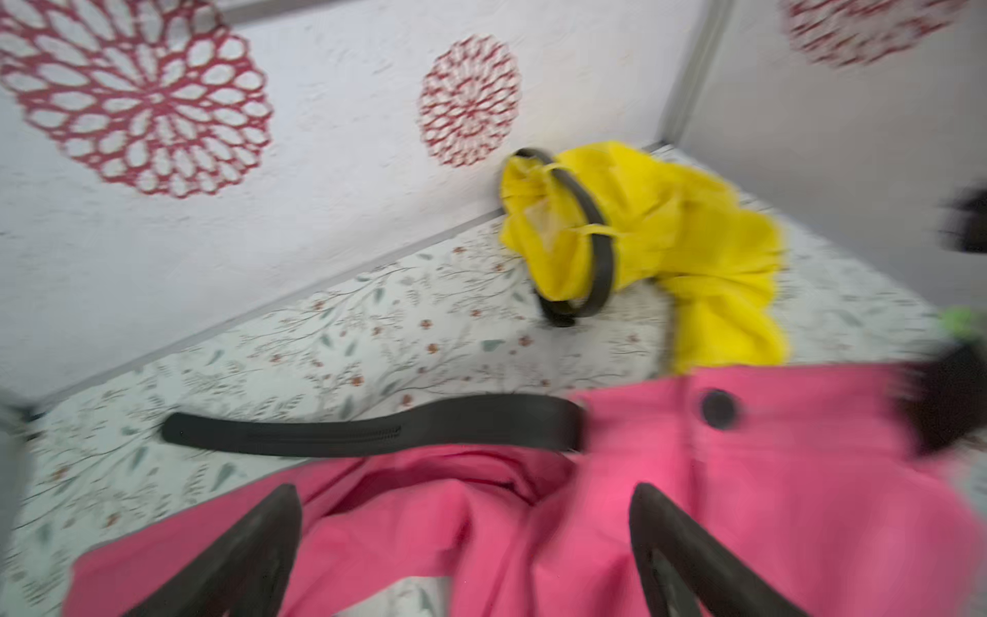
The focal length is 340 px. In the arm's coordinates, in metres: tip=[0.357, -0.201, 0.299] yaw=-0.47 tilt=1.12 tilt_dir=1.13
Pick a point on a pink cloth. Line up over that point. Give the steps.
Pink cloth: pixel (468, 532)
Where the gripper would land: (492, 560)
Offset right in the picture ≈ -0.021 m
Offset up in the picture ≈ 0.020 m
Picture right, in the arm's axes = (cos(yaw), sin(yaw)) = (cos(-0.47), sin(-0.47)) = (0.892, -0.453)
Picture up, in the arm's axes = (-sin(yaw), cos(yaw)) = (0.453, 0.892)
Move = offset right · picture right + offset up · picture up = -0.021 · (0.892, -0.453) + 0.020 · (0.453, 0.892) = (-0.010, 0.027) m
Target = tip + move = (0.357, -0.201) + (-0.010, 0.027) = (0.347, -0.174) m
Distance to move = √((-0.010)² + 0.027²) = 0.029 m
Lined up to begin with (within 0.02 m)? 0.029 ≥ 0.02, so no
